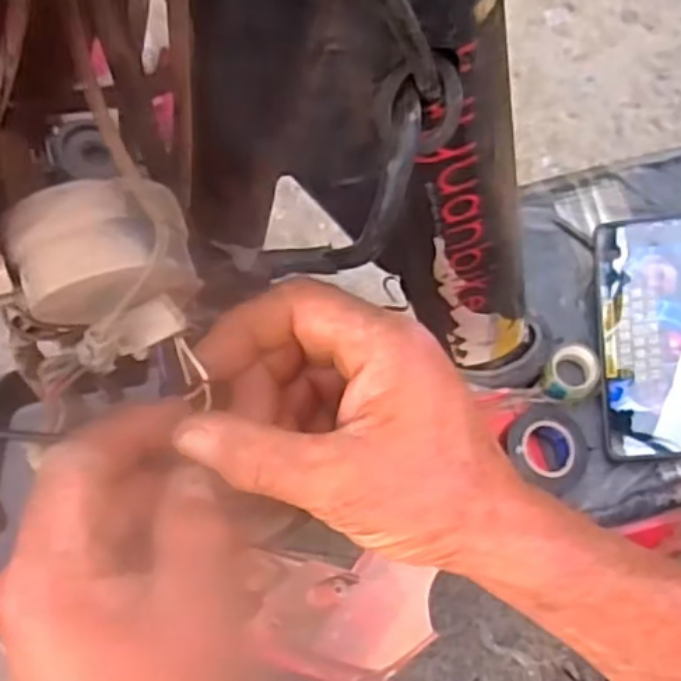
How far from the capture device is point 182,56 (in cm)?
23.5

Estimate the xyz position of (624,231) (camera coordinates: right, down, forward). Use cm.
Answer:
(19.7, -7.1, 54.2)

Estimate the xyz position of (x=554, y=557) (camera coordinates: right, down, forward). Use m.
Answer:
(0.079, 0.080, 0.270)

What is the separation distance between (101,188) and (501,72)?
0.148 meters

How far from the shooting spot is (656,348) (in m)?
0.508

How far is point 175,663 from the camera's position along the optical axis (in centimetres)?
25.5

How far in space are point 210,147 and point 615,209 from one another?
0.395 metres

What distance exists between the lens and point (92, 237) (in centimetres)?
22.2

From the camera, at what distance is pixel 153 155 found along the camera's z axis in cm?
24.7

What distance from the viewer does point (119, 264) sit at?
0.224 metres

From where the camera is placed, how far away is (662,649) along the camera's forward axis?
0.864 ft

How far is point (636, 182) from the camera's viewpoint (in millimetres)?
597

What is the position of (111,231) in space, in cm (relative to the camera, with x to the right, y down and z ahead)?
(-5.7, -2.5, 22.3)

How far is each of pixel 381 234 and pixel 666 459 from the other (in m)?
0.331

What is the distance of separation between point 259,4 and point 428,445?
5.40 inches

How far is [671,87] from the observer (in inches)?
42.89
